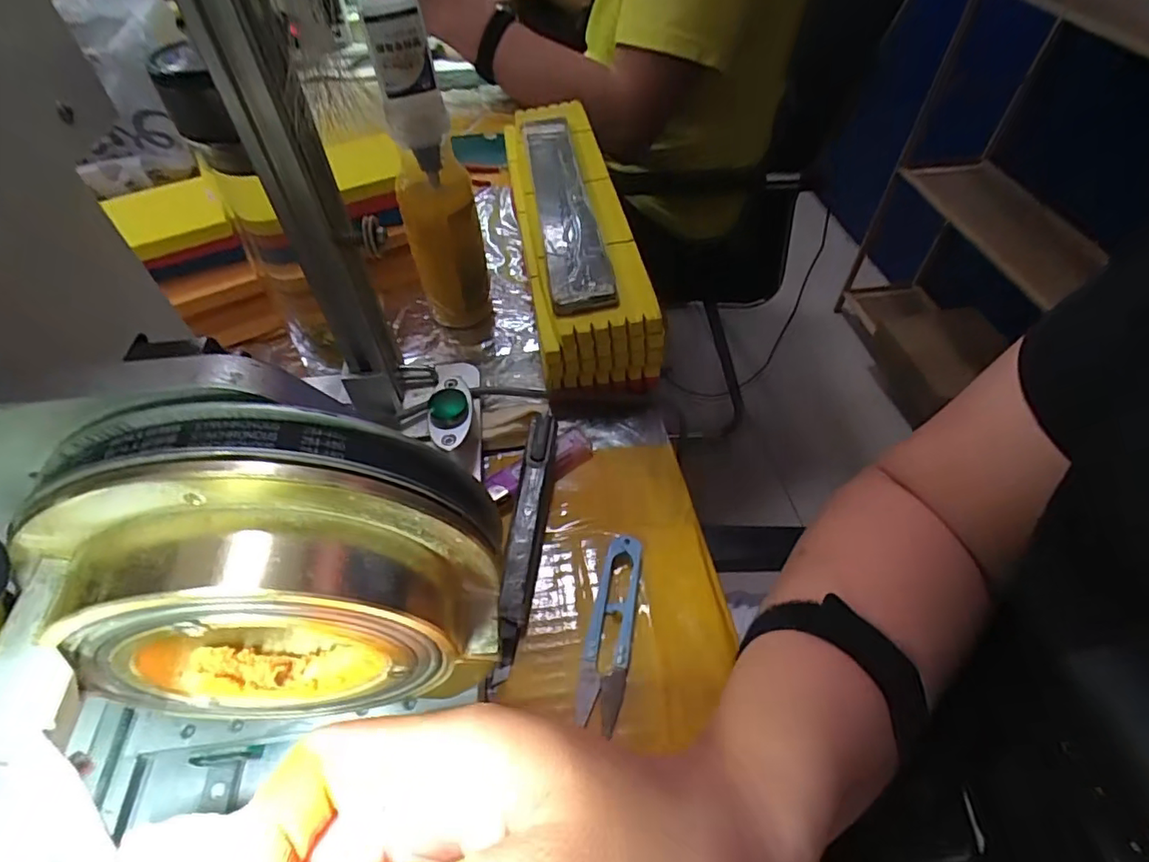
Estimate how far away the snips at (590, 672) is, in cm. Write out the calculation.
Edge pixels: (622, 535), (586, 726)
Physical size ≈ 10.2 cm
Apparent size = √((622 − 586)² + (726 − 535)²) = 194 px
Focal length ≈ 560 px
Distance = focal length × physical size / apparent size = 560 × 10.2 / 194 = 29.4 cm
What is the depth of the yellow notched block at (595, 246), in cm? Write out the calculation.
Edge pixels: (559, 104), (612, 389)
Physical size ≈ 24.8 cm
Apparent size = √((612 − 559)² + (389 − 104)²) = 290 px
Distance = focal length × physical size / apparent size = 560 × 24.8 / 290 = 47.9 cm
